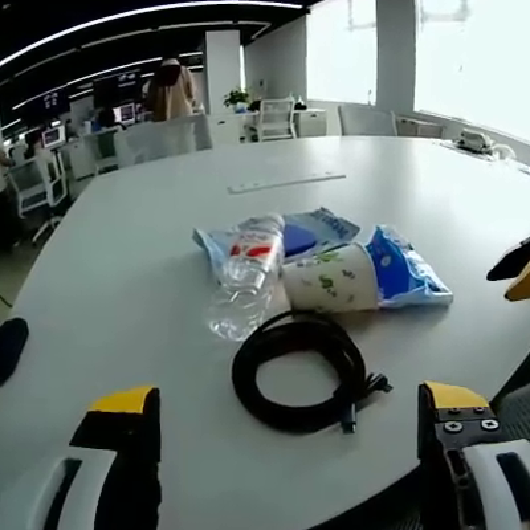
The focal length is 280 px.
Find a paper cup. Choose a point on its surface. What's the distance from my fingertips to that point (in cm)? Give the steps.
Where the fingertips would meet: pixel (283, 374), depth ≈ 12.4 cm
Paper cup: pixel (329, 281), depth ≈ 25.0 cm
Forward = object depth - fingertip depth = 25.0 - 12.4 = 12.6 cm
Right of the fingertips ≈ 3.9 cm
Down from the fingertips ≈ -3.7 cm
Total distance = sqrt(forward^2 + right^2 + down^2) = sqrt(12.6^2 + 3.9^2 + (-3.7)^2) = 13.7 cm
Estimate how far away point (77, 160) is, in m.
3.691
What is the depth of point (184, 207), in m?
0.535
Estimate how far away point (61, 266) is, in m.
0.366
